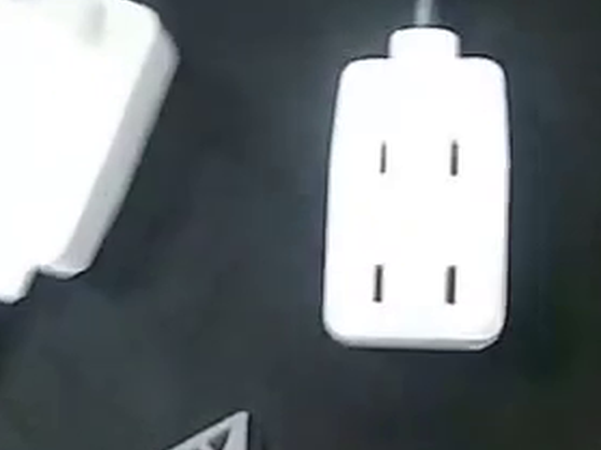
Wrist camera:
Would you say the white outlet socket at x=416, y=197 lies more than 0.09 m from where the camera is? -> yes
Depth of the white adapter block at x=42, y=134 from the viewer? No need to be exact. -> 0.17 m
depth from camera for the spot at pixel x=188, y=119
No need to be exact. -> 0.19 m
